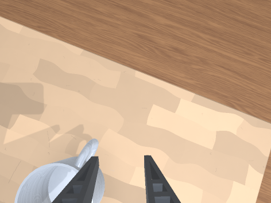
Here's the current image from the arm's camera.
[INFO] fingertip-to-mug distance: 226 millimetres
